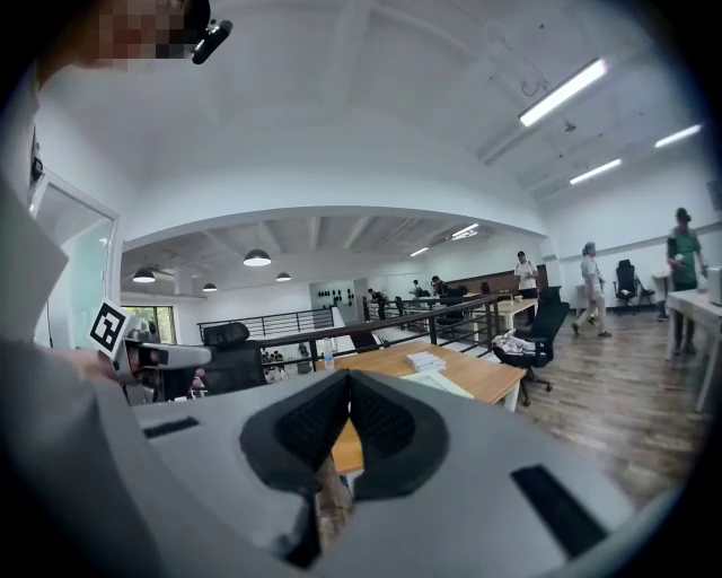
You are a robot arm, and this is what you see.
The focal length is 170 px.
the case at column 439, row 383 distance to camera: 2.2 feet
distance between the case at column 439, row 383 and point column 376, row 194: 5.8 feet
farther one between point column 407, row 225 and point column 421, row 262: Point column 421, row 262
